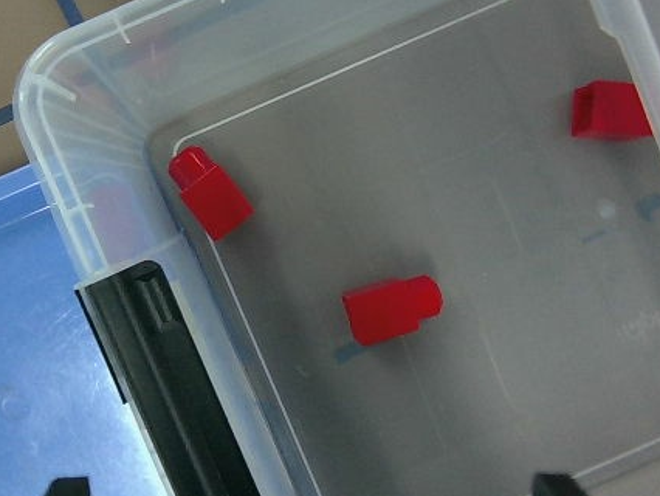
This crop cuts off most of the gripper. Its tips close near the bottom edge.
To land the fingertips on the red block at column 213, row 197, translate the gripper 1.6 inches to the left, 1.8 inches up and 11.1 inches forward.
